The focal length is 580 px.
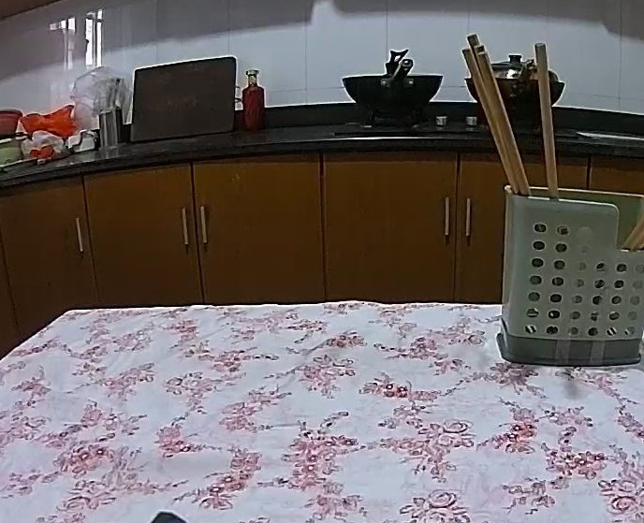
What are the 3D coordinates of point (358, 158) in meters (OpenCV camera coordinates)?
(0.094, -0.289, 1.595)

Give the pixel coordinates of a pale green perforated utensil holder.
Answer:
(577, 297)

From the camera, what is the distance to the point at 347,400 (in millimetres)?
422

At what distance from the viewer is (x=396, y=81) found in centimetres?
166.5

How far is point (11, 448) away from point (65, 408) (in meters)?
0.063

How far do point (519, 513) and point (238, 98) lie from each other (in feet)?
6.785

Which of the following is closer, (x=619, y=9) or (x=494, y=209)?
(x=494, y=209)

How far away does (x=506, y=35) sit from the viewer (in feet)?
6.445

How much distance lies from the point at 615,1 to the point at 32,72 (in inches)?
94.38

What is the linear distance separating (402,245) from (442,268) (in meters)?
0.135

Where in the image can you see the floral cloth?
[343,480]

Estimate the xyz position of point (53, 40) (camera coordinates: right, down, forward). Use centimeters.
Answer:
(-119.2, -98.7, 218.8)

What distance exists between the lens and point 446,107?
2056 mm

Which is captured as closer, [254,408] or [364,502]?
[364,502]

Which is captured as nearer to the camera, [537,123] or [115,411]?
[115,411]

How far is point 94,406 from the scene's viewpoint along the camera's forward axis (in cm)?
43.1

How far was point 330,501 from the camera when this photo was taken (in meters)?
0.307

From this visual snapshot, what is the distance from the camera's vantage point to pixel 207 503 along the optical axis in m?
0.310

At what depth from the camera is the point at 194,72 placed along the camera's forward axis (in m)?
2.110
